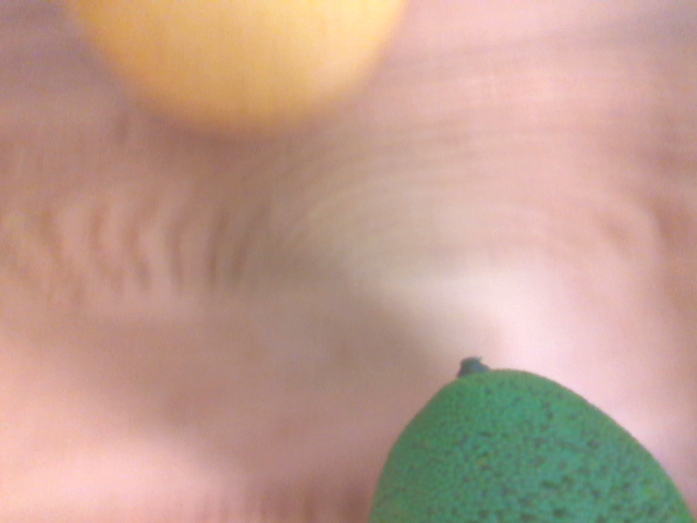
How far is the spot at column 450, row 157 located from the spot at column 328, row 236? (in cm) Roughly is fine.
about 4 cm
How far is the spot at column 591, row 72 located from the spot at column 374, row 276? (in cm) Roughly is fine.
about 8 cm
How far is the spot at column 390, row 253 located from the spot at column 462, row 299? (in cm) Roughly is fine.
about 2 cm
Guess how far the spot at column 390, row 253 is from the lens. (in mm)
about 177 mm
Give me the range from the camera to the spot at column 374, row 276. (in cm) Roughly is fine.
about 18 cm
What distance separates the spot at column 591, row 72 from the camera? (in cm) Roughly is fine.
about 18 cm
